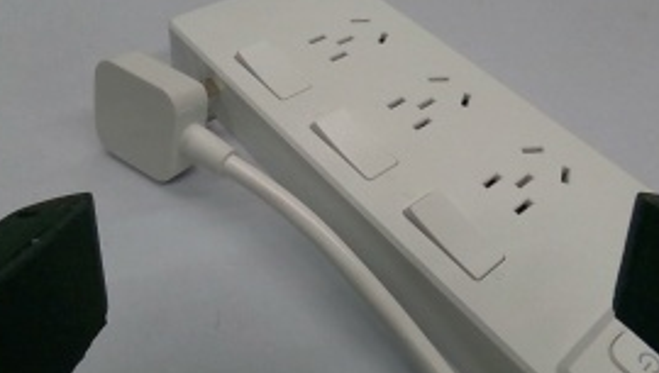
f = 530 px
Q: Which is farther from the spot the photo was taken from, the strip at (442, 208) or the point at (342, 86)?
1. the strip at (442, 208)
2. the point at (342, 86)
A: 2.
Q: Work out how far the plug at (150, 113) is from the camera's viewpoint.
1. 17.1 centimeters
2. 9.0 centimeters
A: 1.
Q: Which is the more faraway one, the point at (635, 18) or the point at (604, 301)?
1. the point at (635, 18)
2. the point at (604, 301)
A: 1.
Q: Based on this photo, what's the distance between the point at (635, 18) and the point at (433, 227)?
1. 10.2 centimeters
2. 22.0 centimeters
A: 2.
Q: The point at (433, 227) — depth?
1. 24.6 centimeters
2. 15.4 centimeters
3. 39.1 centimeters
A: 2.
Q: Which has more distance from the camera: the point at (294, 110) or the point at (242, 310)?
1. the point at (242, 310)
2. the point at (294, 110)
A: 2.
